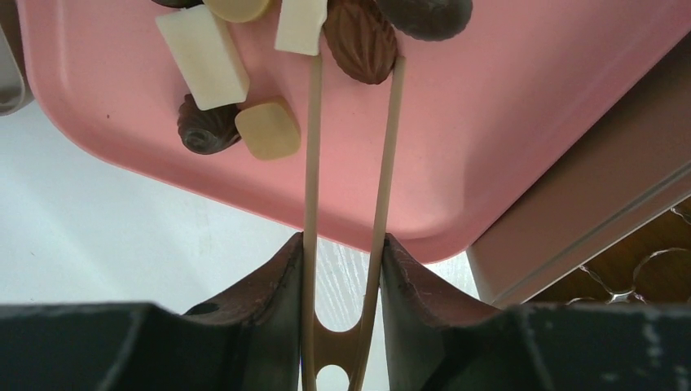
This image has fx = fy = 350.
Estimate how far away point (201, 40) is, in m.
0.127
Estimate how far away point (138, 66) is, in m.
0.149
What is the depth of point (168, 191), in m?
0.196
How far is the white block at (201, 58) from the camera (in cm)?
13.6
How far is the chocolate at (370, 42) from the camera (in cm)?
12.7
